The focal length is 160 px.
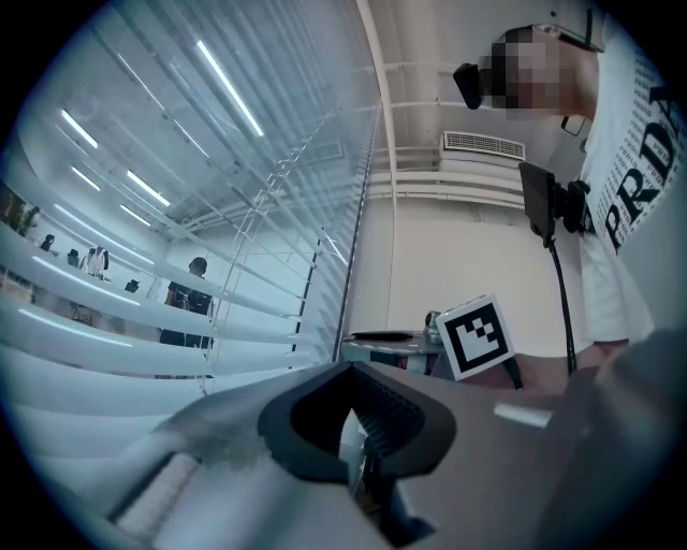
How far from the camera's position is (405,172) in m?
1.514

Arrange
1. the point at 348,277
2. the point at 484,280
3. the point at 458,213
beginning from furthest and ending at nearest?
the point at 458,213 → the point at 484,280 → the point at 348,277

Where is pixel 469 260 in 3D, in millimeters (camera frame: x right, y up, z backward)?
(1435, 192, -1616)

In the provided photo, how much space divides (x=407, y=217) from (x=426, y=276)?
34.04 inches

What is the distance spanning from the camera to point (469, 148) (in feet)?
3.865

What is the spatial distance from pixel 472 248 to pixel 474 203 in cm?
86.4

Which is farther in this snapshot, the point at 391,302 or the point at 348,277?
the point at 391,302

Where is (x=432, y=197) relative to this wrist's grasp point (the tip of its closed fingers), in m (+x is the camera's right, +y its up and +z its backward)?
(1.026, 1.017, -1.594)

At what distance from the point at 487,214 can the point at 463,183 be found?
2.361ft

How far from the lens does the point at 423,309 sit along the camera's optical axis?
60.14 inches

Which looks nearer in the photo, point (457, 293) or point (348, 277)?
point (348, 277)

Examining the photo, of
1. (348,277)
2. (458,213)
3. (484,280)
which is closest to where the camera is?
(348,277)

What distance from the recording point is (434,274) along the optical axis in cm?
164.2

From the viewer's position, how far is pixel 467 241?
171.2 cm

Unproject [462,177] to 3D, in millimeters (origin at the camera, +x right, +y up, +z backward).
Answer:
(1282, 1099, -1401)

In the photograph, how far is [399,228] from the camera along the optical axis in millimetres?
1958

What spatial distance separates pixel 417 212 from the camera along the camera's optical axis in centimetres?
201.1

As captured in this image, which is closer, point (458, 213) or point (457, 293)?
point (457, 293)

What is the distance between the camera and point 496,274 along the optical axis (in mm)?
1482

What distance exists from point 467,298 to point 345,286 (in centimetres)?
179.3

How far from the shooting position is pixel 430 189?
1624mm

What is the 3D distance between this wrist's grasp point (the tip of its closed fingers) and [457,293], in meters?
1.833

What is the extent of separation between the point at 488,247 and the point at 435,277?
895 mm

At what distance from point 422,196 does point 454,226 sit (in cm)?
59.3

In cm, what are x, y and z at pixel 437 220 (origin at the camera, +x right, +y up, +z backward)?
(119.8, 74.0, -190.4)

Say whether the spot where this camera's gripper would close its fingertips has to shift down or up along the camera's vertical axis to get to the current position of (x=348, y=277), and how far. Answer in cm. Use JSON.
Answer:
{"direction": "up", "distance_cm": 5.2}
